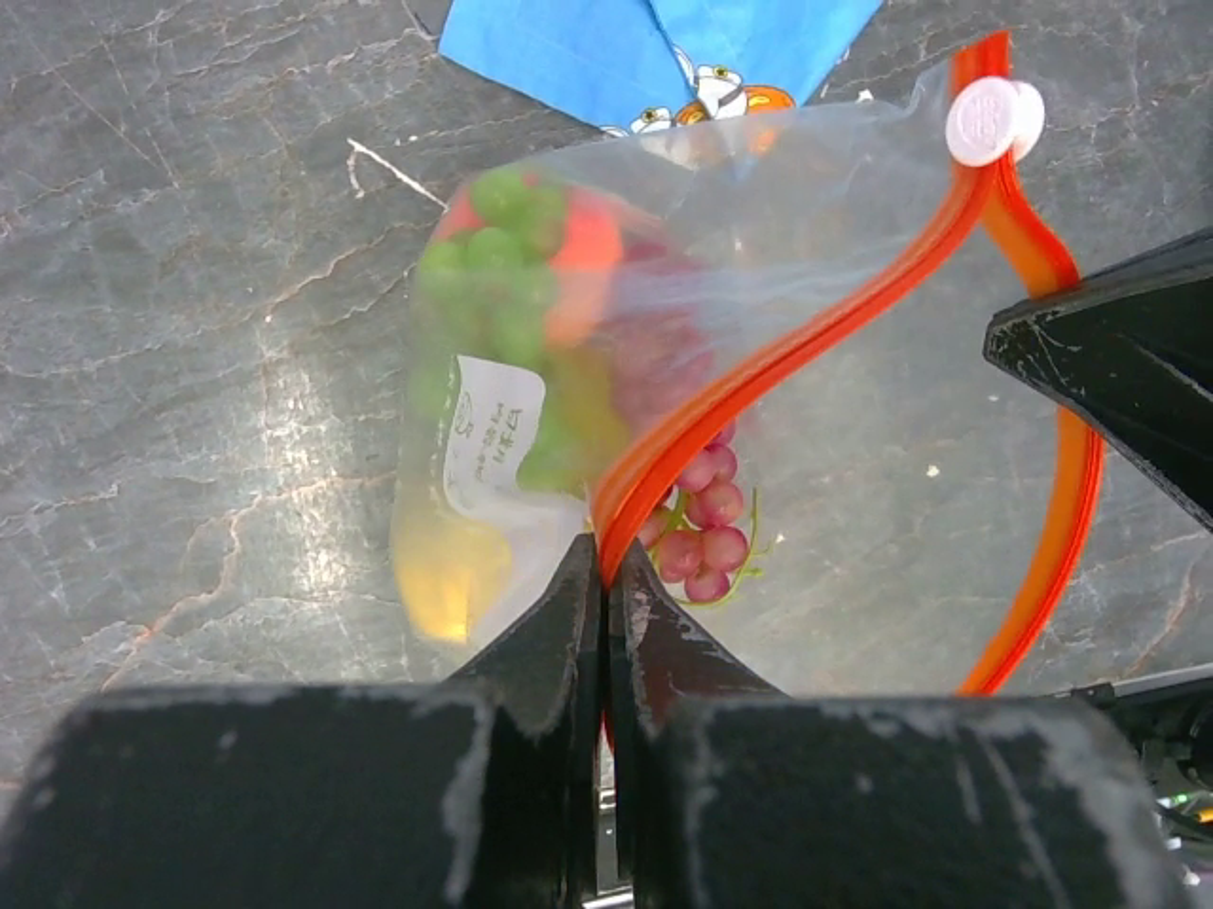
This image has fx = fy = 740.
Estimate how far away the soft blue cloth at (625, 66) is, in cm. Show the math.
Physical span ≈ 17.5 cm
Edges: (463, 66), (832, 66)
Span in pixels = 832 - 463 = 369 px
Depth = focal length × physical span / span in pixels = 740 × 17.5 / 369 = 35.1 cm
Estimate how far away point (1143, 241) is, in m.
0.427
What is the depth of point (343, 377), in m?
0.337
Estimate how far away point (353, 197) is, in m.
0.329
